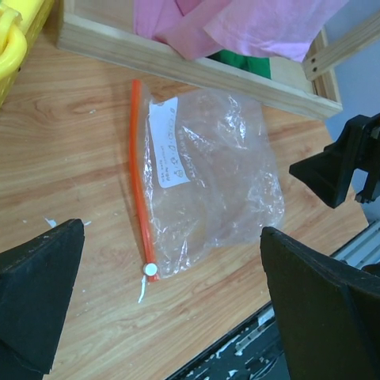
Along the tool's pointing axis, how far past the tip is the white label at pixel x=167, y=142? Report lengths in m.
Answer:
Still 0.237 metres.
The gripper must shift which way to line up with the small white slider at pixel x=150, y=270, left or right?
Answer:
Left for the small white slider at pixel x=150, y=270.
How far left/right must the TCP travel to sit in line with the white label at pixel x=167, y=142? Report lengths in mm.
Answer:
Maybe 11 millimetres to the left.
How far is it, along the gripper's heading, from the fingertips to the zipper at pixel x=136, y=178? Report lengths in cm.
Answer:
About 19.0 centimetres.
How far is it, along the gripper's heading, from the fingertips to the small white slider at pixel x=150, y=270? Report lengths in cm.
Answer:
9.5 centimetres forward.
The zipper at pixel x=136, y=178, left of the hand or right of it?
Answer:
Left.
